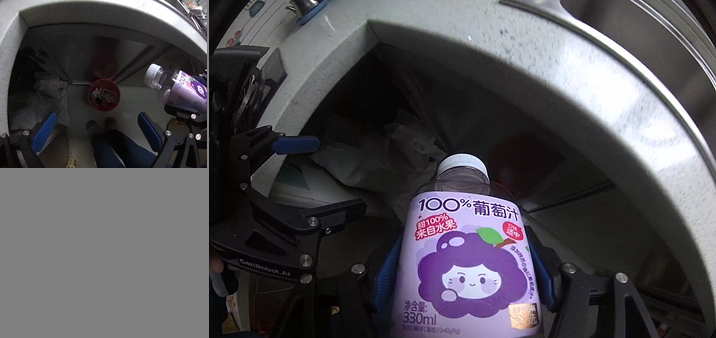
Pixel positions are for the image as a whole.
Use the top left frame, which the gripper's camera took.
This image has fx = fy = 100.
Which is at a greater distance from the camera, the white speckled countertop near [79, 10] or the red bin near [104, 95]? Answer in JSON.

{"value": "red bin"}

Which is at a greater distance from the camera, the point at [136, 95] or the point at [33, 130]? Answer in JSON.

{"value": "point at [136, 95]"}

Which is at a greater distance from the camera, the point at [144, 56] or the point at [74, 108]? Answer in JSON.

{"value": "point at [74, 108]"}

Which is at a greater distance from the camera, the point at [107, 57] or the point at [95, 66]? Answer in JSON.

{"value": "point at [95, 66]"}

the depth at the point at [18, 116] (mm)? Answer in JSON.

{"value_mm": 270}

